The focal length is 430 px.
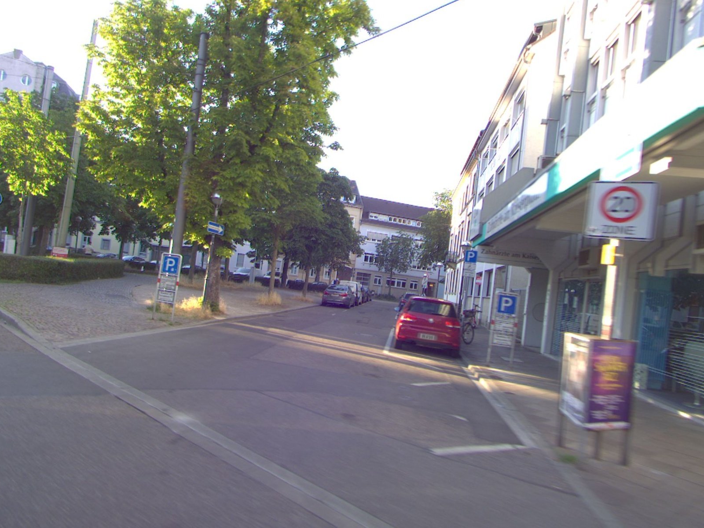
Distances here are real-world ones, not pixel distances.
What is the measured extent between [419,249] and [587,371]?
59.5 m

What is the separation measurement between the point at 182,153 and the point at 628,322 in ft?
43.1

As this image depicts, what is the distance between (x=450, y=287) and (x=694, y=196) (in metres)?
37.2

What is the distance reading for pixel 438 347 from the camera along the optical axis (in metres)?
11.2

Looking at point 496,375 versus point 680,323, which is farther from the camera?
point 680,323

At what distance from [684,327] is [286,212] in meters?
17.8

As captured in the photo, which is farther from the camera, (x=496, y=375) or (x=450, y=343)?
(x=450, y=343)

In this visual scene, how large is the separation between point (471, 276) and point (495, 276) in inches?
342

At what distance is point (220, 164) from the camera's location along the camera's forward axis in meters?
13.0

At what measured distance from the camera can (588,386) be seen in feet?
14.3

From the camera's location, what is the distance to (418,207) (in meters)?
77.5

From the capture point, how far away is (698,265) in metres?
7.32

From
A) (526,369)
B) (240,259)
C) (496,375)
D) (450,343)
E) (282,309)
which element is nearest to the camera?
(496,375)

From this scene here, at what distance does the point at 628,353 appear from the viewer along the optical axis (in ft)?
30.6

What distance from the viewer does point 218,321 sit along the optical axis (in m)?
12.6

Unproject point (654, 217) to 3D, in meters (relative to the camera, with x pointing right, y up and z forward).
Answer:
(3.09, 0.46, 4.58)

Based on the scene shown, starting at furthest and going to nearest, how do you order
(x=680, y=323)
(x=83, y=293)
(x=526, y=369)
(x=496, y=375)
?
1. (x=83, y=293)
2. (x=680, y=323)
3. (x=526, y=369)
4. (x=496, y=375)

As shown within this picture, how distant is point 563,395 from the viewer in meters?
7.84

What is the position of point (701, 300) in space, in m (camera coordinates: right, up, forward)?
(10.62, -1.07, 13.58)

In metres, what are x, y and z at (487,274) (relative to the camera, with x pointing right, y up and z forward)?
(8.10, -0.59, 26.35)

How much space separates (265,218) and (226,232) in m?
5.46

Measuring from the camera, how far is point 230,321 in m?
13.4

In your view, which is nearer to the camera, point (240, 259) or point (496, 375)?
point (496, 375)
